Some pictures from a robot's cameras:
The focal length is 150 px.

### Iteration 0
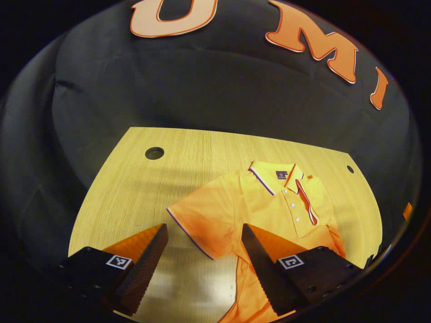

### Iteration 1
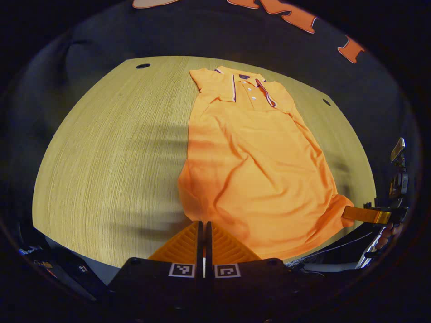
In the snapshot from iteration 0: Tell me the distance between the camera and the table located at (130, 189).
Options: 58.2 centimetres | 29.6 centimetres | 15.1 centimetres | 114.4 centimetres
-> 29.6 centimetres
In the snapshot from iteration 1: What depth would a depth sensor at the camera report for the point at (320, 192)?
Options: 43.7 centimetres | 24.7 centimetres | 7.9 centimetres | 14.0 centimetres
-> 24.7 centimetres
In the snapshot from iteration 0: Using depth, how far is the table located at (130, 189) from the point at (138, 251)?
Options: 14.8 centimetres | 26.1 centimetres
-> 26.1 centimetres
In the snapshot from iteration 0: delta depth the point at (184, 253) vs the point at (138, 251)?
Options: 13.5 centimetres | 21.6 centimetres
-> 13.5 centimetres
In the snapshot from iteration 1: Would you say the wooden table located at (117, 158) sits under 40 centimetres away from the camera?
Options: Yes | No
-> Yes
